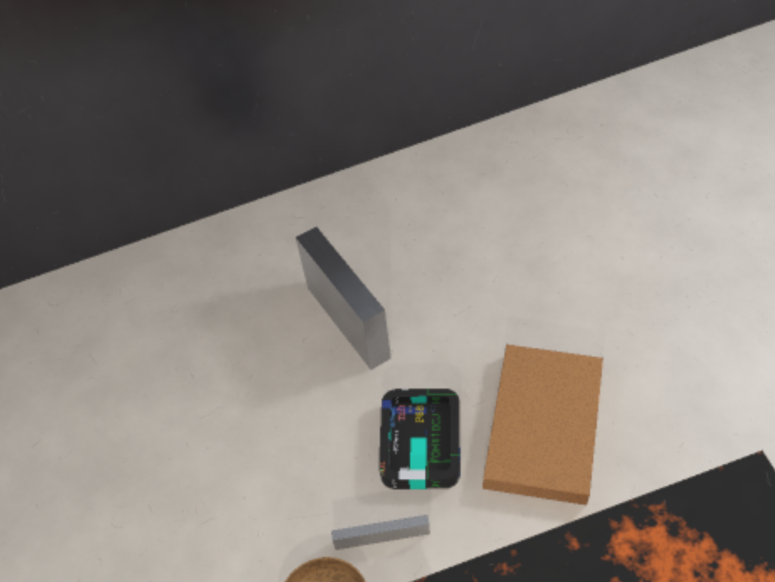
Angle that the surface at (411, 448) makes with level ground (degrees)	0
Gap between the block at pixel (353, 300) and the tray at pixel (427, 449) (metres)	0.040
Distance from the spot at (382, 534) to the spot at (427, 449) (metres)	0.090
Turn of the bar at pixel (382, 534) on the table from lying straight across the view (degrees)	7
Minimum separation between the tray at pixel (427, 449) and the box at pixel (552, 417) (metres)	0.021
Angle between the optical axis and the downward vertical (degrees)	37
